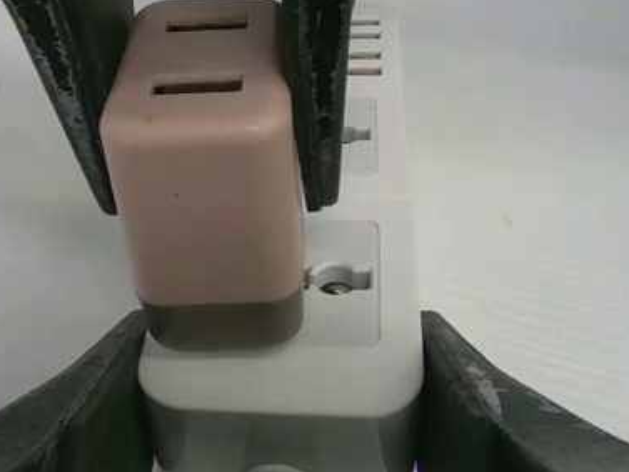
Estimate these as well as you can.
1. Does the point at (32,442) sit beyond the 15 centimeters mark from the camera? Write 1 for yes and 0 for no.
0
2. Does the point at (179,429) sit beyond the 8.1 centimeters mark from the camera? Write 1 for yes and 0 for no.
1
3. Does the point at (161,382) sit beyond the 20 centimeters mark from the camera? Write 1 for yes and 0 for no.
0
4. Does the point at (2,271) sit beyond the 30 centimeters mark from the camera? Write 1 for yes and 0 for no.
0
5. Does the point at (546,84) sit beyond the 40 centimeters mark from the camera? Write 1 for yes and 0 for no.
0
